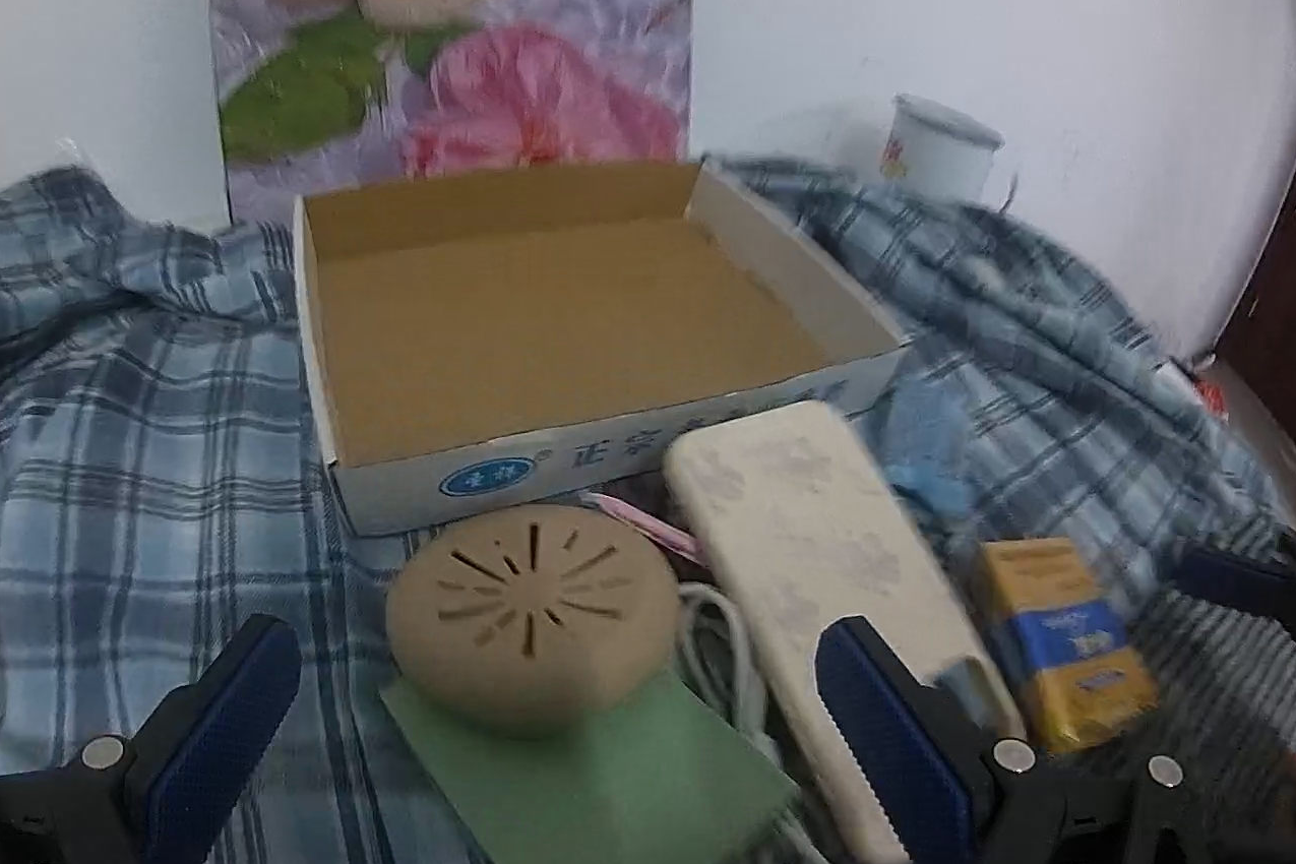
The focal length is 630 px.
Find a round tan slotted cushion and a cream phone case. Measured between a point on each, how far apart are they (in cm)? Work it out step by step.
Round tan slotted cushion: at (528, 618), depth: about 15.9 cm
Cream phone case: at (804, 536), depth: about 17.2 cm
Difference in the image plane: about 8.2 cm
Depth difference = 17.2 - 15.9 = 1.3 cm
Total distance = sqrt(difference in the image plane^2 + depth difference^2) = sqrt(8.2^2 + 1.3^2) = 8.3 cm
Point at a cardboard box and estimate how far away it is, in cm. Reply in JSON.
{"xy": [510, 338], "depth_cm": 27.3}
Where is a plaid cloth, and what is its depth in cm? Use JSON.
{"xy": [99, 481], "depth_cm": 18.7}
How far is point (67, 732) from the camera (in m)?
0.137
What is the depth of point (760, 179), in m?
0.369
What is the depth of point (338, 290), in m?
0.286
